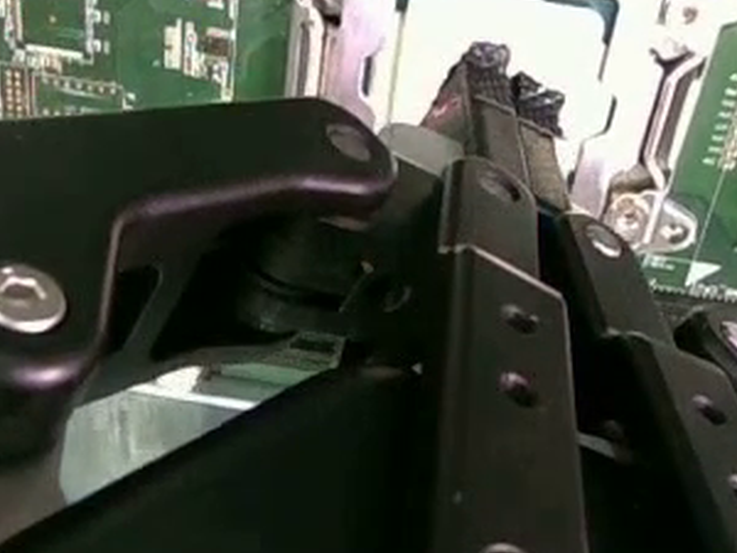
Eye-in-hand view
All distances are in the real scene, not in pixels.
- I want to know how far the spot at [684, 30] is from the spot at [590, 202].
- 4.1 centimeters
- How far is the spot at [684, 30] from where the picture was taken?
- 18.3 centimeters
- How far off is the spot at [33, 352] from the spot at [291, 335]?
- 4.3 centimeters
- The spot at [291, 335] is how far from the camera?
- 11.0 centimeters
